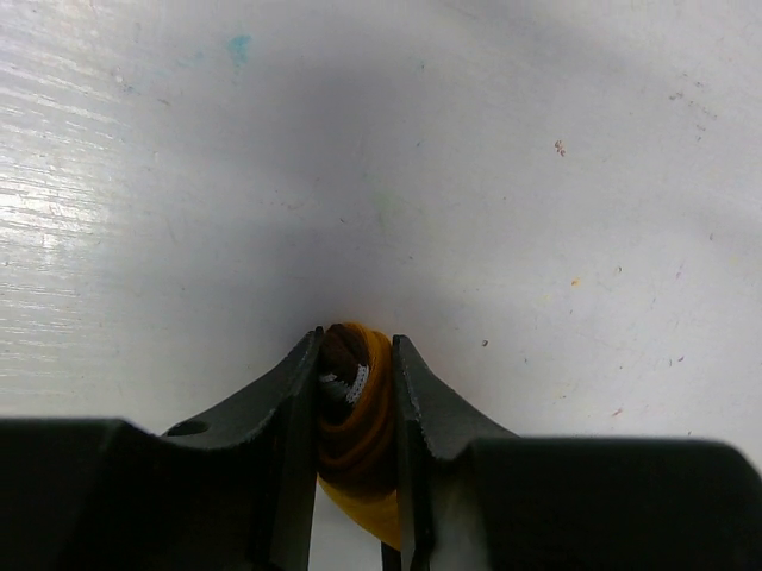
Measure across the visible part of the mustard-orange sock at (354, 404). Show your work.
Physical size ≈ 6.1 cm
Endpoints: (352, 322), (359, 523)
Size in pixels = √((359 − 352)² + (523 − 322)²) = 201 px
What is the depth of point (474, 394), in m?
0.191
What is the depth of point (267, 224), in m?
0.131
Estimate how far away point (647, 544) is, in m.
0.029
